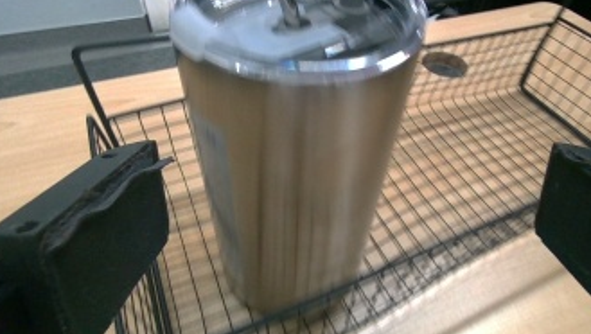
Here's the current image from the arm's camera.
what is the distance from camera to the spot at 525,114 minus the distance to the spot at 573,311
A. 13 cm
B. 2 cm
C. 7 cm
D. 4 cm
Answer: A
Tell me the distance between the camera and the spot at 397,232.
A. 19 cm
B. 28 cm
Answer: B
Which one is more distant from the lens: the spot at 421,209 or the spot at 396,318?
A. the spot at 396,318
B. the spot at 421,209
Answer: B
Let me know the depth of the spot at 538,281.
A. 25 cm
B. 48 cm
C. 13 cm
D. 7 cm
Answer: A
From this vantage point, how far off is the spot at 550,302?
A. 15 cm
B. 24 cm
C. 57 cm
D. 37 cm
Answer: B
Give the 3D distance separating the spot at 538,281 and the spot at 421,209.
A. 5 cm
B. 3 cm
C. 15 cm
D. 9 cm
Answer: D
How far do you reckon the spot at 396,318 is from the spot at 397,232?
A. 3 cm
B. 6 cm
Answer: B
